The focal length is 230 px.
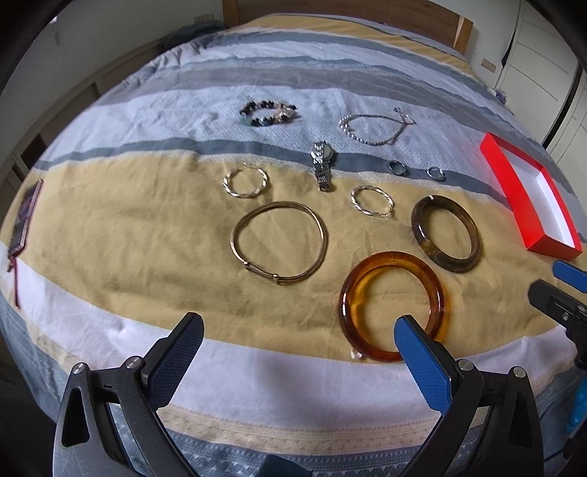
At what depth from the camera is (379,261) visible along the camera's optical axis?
0.149m

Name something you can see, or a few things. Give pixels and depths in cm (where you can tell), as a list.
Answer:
- bead bracelet (262,121)
- dark brown bangle (420,229)
- red cord (16,285)
- red box (514,198)
- striped bedspread (146,228): 15.9 cm
- silver chain (345,126)

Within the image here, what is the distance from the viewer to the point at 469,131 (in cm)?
28.3

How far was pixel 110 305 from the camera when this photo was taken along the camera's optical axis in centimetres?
13.0

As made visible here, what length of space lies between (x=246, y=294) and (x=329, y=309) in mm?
56

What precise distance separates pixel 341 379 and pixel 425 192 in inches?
7.24

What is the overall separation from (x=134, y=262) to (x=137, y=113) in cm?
30.1

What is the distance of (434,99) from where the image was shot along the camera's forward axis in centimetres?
33.2

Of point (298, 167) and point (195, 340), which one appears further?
point (298, 167)

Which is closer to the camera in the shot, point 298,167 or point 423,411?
point 423,411

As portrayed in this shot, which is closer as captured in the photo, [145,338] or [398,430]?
[398,430]

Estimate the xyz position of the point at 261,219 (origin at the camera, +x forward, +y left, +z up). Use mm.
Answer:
(174, 29, 24)

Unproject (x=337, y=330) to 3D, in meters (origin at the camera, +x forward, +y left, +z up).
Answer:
(0.137, -0.025, -0.051)

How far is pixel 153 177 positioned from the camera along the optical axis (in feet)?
0.595

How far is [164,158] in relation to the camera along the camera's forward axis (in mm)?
195

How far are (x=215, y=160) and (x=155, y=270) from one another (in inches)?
4.73

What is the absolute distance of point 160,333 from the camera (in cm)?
12.6

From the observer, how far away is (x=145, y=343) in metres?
0.121
